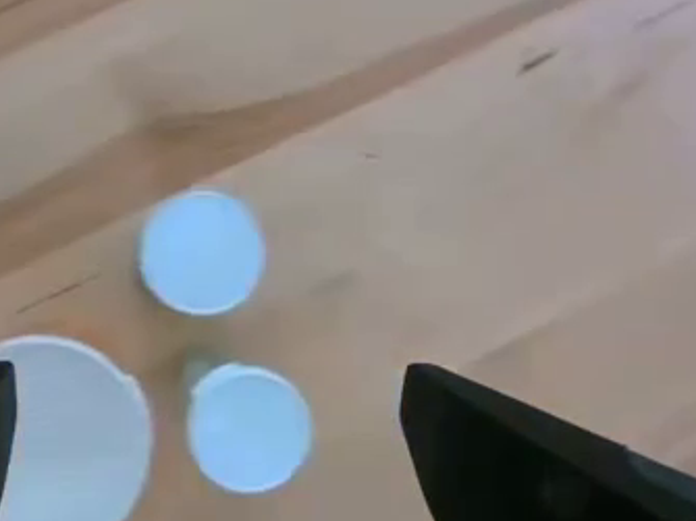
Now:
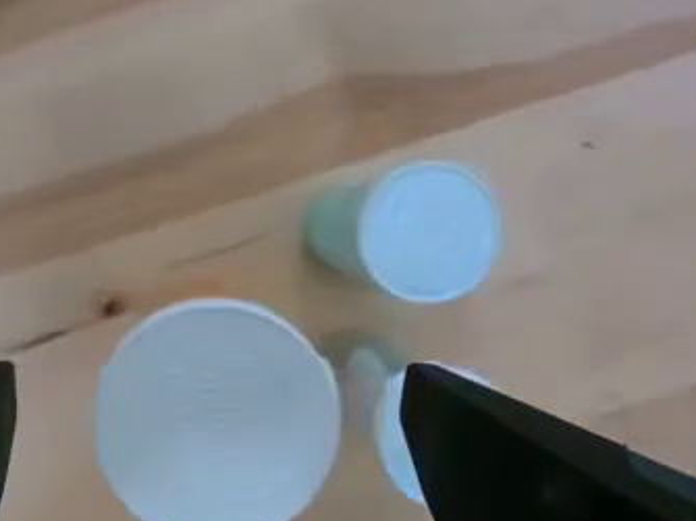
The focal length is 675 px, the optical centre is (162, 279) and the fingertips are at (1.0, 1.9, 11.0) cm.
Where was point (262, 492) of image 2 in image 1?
[90, 502]
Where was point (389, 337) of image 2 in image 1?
[223, 349]
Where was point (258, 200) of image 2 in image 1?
[88, 242]
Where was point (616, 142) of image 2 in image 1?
[394, 152]
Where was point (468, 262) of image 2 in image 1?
[241, 274]
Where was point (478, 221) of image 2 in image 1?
[242, 238]
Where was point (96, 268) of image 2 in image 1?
out of view
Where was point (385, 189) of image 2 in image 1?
[159, 221]
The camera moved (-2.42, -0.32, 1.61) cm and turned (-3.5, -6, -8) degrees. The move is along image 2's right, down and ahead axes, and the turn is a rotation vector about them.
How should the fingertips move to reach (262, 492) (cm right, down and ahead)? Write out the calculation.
Match in image 1: (90, 502)
Lens distortion: small
Without the rotation = (90, 502) rotated by (3.5, 6, 8) degrees = (135, 449)
Parallax in x = 135 - 262 = -127 px
Pixels from centre = 135 - 162 = -27 px
Depth = (focal length · move right - pixels from centre · move ahead) / parallax = (675 · (-2.42) - (-27) · 1.61) / (-127) = (-1633.5 - (-43.47)) / (-127) = -1590.03 / (-127) = 12.5 cm
Right of the camera = (x - centre x) · depth / focal length = (262 - 162) · 12.5 / 675 = 1.9 cm
Down from the camera = (y - centre y) · depth / focal length = (492 - 279) · 12.5 / 675 = 3.9 cm
Offset = (right, down, depth) - fingertips = (1.9, 3.9, 12.5) - (1.0, 1.9, 11.0) = (0.9, 2.0, 1.5) cm
Between the fingers? no
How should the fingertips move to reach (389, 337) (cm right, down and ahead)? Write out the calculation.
Match in image 1: (223, 349)
Lens distortion: small
Without the rotation = (223, 349) rotated by (3.5, 6, 8) degrees = (287, 321)
Parallax in x = 287 - 389 = -102 px
Pixels from centre = 287 - 162 = 125 px
Depth = (focal length · move right - pixels from centre · move ahead) / parallax = (675 · (-2.42) - 125 · 1.61) / (-102) = (-1633.5 - 201.25) / (-102) = -1834.75 / (-102) = 18.0 cm
Right of the camera = (x - centre x) · depth / focal length = (389 - 162) · 18.0 / 675 = 6.1 cm
Down from the camera = (y - centre y) · depth / focal length = (337 - 279) · 18.0 / 675 = 1.5 cm
Offset = (right, down, depth) - fingertips = (6.1, 1.5, 18.0) - (1.0, 1.9, 11.0) = (5.1, -0.4, 7.0) cm
Between the fingers? no
